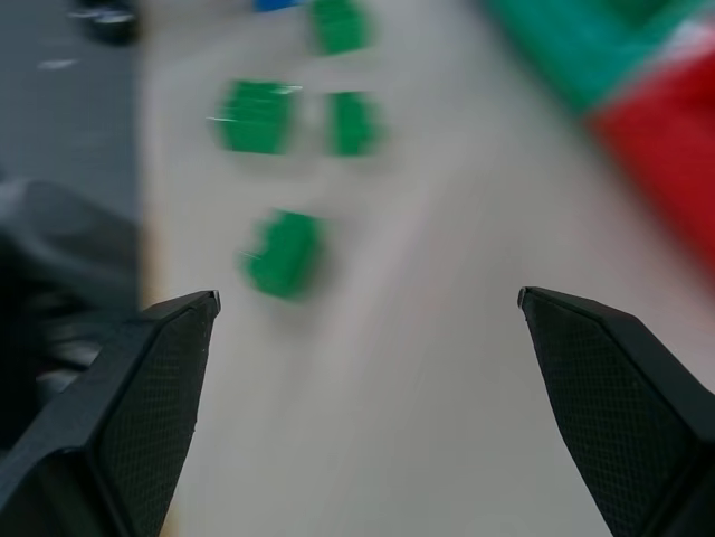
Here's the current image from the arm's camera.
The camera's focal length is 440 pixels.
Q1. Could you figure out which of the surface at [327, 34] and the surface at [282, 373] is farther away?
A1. the surface at [327, 34]

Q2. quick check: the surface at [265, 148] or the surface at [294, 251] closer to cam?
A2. the surface at [294, 251]

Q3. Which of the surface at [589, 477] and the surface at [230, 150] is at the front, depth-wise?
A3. the surface at [589, 477]

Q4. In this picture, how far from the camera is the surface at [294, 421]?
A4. ~15.5 cm

